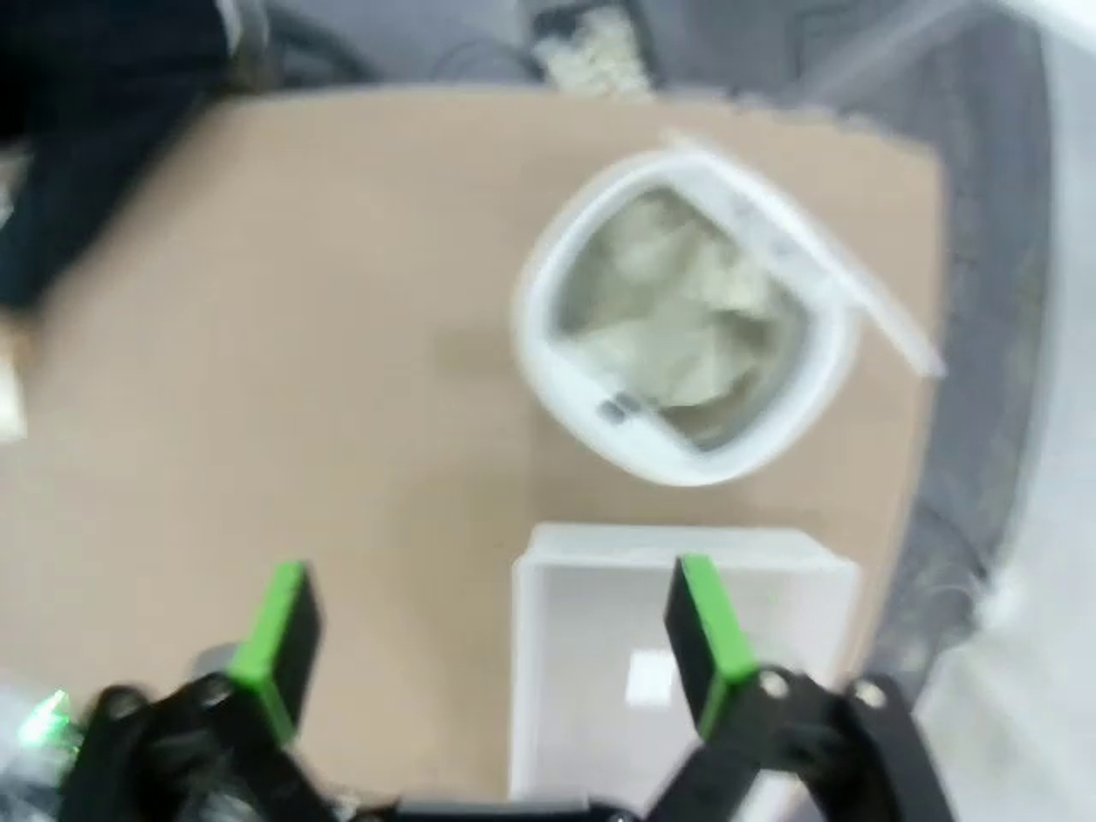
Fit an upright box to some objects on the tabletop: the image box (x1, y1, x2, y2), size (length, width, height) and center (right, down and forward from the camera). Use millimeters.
white plastic bin: [514, 140, 944, 486], [279, 146, 138], [127, -64, 313] mm
white round trash can: [514, 144, 944, 486], [283, 141, 136], [128, -34, 322] mm

